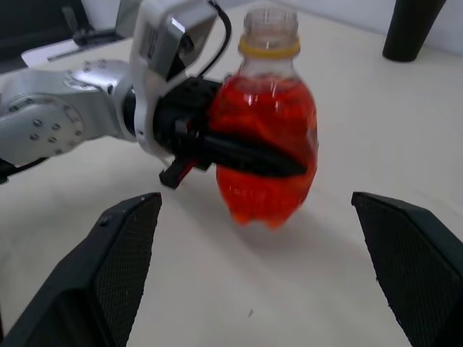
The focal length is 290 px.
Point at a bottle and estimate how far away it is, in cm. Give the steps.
Position in the image: (264, 104)
Edge pixels: (209, 122), (316, 115)
Span in pixels = √((316 - 209)² + (122 - 115)²) = 107 px
Real span ≈ 6.8 cm
Depth = focal length · real span / span in pixels = 290 · 6.8 / 107 = 18.4 cm
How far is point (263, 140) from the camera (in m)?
0.178
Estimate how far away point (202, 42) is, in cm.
17.8
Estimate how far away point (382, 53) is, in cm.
57.5
